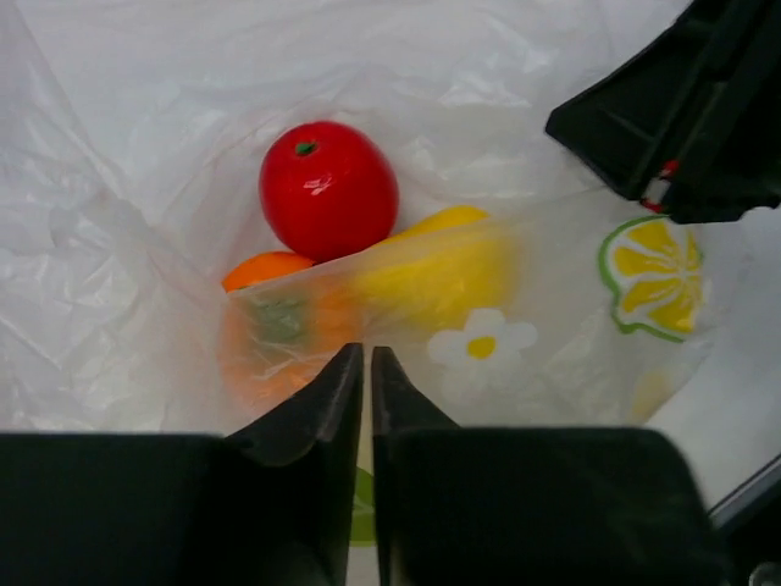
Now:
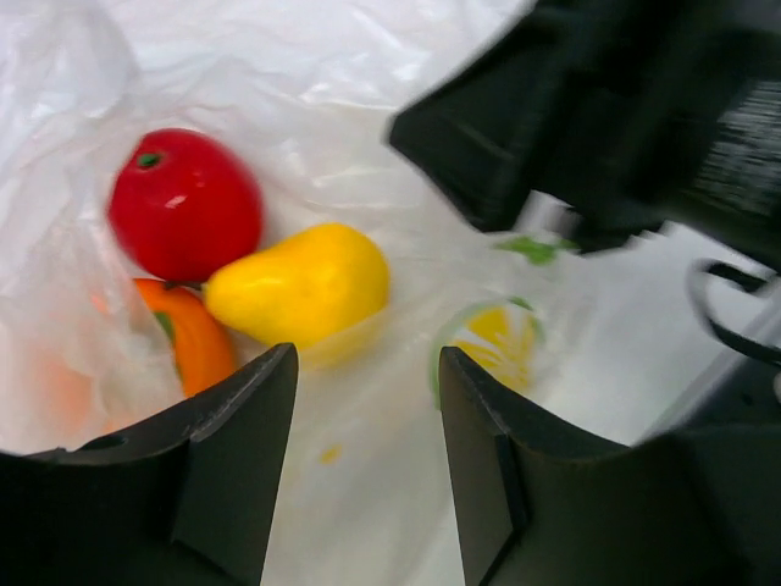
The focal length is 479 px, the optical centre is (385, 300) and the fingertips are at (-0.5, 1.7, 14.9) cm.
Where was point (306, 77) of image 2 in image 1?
[442, 80]
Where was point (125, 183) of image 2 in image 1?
[283, 168]
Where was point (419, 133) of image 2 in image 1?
[573, 123]
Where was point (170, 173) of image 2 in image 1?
[321, 160]
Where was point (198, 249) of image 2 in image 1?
[341, 232]
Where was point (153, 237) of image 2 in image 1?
[304, 219]
